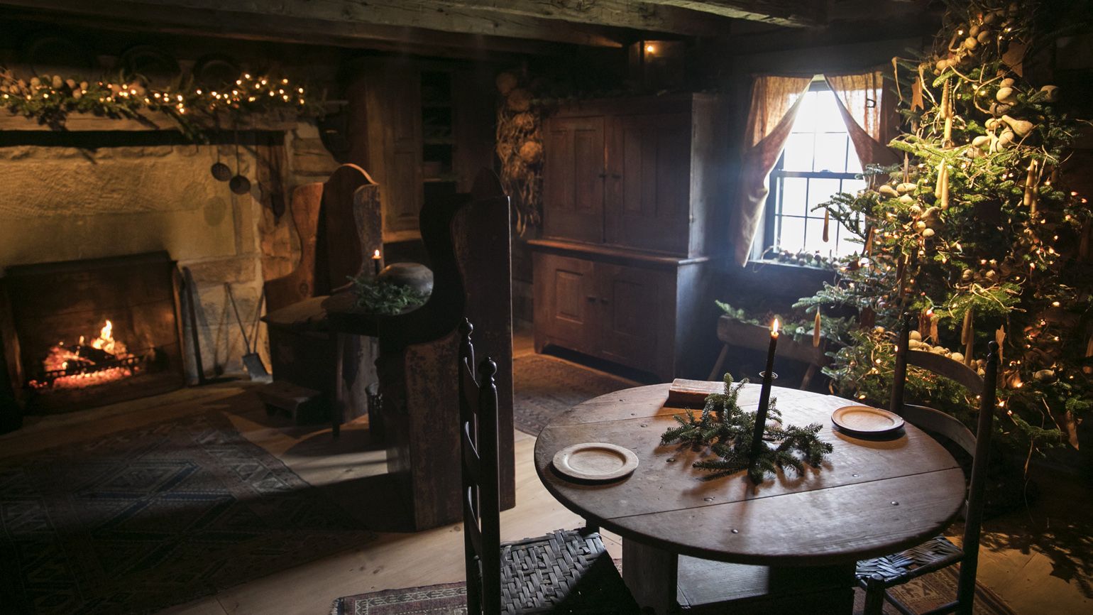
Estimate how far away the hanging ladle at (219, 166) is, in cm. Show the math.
Edge pixels: (217, 150), (232, 179)
Real span ≈ 23.0 cm
Apparent span = √((232 − 217)² + (179 − 150)²) = 33 px
Focal length ≈ 750 px
Depth = focal length × real span ÷ apparent span = 750 × 23.0 ÷ 33 = 522.7 cm
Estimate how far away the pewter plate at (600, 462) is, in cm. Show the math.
Edge pixels: (551, 462), (638, 462)
Real span ≈ 23.8 cm
Apparent span = 638 − 551 = 87 px
Depth = focal length × real span ÷ apparent span = 750 × 23.8 ÷ 87 = 205.2 cm
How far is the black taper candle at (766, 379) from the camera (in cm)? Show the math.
Edge pixels: (778, 318), (753, 459)
Real span ≈ 37.2 cm
Apparent span = √((778 − 753)² + (459 − 318)²) = 143 px
Depth = focal length × real span ÷ apparent span = 750 × 37.2 ÷ 143 = 195.1 cm
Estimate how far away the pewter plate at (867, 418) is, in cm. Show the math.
Edge pixels: (831, 415), (904, 425)
Real span ≈ 22.2 cm
Apparent span = √((904 − 831)² + (425 − 415)²) = 74 px
Depth = focal length × real span ÷ apparent span = 750 × 22.2 ÷ 74 = 225.0 cm
